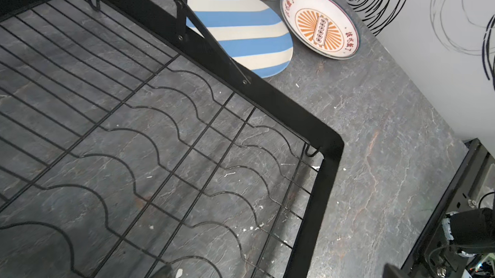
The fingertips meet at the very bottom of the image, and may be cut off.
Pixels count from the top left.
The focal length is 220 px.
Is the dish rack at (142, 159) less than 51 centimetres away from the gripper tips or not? Yes.
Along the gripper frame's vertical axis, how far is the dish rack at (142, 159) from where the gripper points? Down by 3.7 centimetres.
